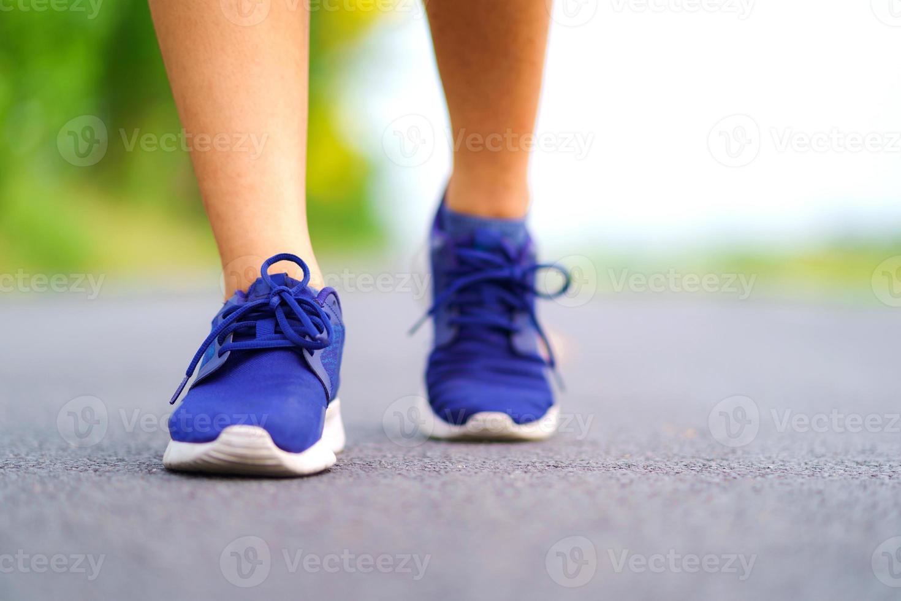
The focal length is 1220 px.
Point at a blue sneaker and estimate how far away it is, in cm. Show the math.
Pixel: (486, 334)
Endpoints: (477, 217), (494, 439)
Apparent size = √((494 − 477)² + (439 − 217)²) = 223 px
Actual size ≈ 15.7 cm
Distance = focal length × actual size ÷ apparent size = 1220 × 15.7 ÷ 223 = 85.9 cm
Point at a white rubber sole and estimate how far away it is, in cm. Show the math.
Pixel: (258, 451)
Endpoints: (163, 461), (343, 443)
Apparent size = √((343 − 163)² + (461 − 443)²) = 181 px
Actual size ≈ 9.5 cm
Distance = focal length × actual size ÷ apparent size = 1220 × 9.5 ÷ 181 = 64.0 cm
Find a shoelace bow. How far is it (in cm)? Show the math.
Pixel: (287, 314)
Endpoints: (170, 401), (314, 300)
Apparent size = √((314 − 170)² + (401 − 300)²) = 176 px
Actual size ≈ 10.1 cm
Distance = focal length × actual size ÷ apparent size = 1220 × 10.1 ÷ 176 = 70.0 cm
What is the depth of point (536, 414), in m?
0.822
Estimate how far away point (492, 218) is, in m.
0.886
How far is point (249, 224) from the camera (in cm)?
72.2
